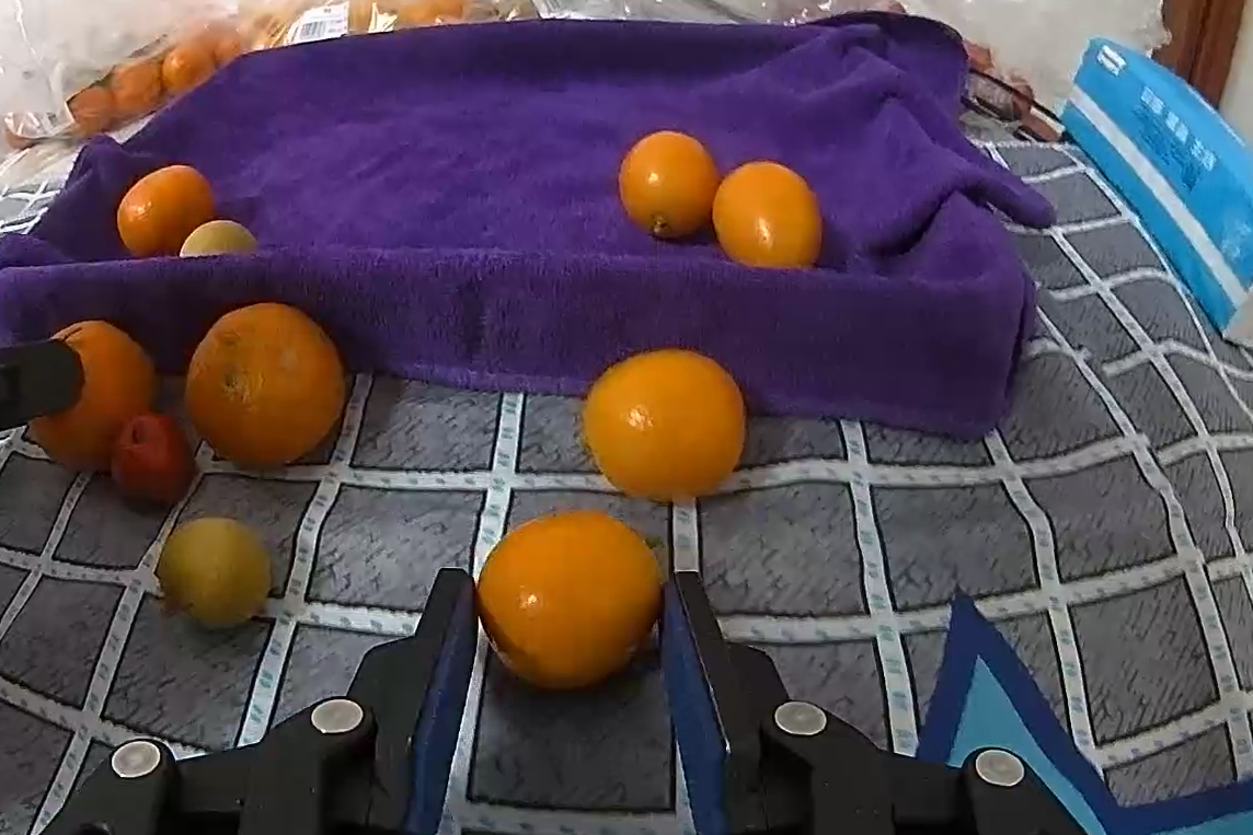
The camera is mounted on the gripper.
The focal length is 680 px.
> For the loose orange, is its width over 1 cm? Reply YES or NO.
YES
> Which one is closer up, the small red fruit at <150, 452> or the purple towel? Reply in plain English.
The small red fruit sits closer.
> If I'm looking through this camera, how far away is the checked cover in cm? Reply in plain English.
Close to 12.9 cm.
